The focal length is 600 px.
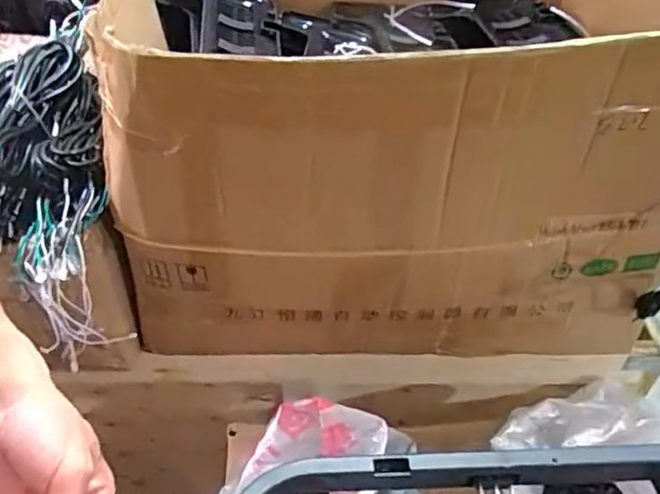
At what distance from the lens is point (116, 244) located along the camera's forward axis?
0.707 metres

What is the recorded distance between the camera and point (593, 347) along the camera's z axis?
0.855m

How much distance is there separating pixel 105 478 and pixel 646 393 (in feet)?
2.680

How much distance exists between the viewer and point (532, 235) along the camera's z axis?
2.264 ft

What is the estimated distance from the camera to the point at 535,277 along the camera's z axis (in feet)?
2.417

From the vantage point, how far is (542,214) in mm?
674

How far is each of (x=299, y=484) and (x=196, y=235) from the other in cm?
30.8

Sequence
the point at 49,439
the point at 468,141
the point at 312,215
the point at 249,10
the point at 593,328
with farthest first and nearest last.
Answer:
the point at 249,10 > the point at 593,328 > the point at 312,215 > the point at 468,141 > the point at 49,439

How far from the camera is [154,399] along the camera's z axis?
0.965 m

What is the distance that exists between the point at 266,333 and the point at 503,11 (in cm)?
67.6

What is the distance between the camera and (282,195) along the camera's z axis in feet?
2.034

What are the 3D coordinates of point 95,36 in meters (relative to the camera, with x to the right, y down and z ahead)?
(-0.229, -0.206, 0.558)

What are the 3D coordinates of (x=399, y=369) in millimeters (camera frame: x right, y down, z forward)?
(98, 177, 895)

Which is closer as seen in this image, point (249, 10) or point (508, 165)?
point (508, 165)

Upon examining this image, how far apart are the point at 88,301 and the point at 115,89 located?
27.5 centimetres

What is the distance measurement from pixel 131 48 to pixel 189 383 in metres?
0.580

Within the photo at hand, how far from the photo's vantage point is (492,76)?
0.539 metres

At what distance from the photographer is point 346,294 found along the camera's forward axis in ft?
2.374

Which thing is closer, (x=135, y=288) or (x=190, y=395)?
(x=135, y=288)

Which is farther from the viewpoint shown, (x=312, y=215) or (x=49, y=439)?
(x=312, y=215)

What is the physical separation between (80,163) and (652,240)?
669mm

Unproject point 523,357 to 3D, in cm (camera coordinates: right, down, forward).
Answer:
(27.1, 15.5, 87.8)

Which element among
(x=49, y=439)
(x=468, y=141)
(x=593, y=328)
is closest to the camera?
(x=49, y=439)
